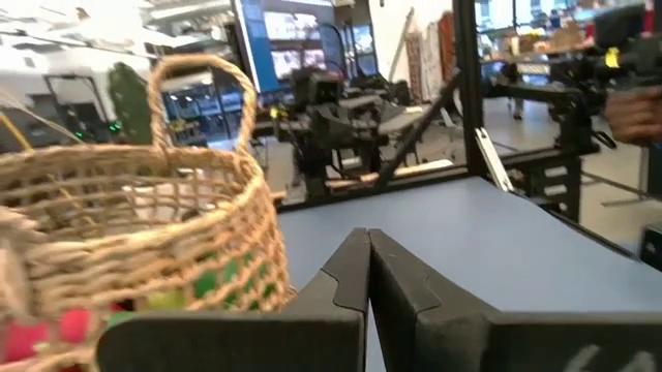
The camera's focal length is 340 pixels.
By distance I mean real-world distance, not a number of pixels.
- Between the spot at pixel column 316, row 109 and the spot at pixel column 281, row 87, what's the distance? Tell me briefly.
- They're about 40.6 inches apart.
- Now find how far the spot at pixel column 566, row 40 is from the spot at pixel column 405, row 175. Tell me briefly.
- My estimate is 174.1 inches.
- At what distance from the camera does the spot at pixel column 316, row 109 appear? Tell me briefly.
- 21.8 inches or so.
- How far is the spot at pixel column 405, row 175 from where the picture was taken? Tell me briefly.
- Looks like 31.5 inches.
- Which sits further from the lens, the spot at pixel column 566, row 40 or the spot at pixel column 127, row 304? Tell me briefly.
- My answer is the spot at pixel column 566, row 40.
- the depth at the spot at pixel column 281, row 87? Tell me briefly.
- The depth is 59.5 inches.
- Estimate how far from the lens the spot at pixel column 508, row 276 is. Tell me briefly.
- 15.3 inches, roughly.
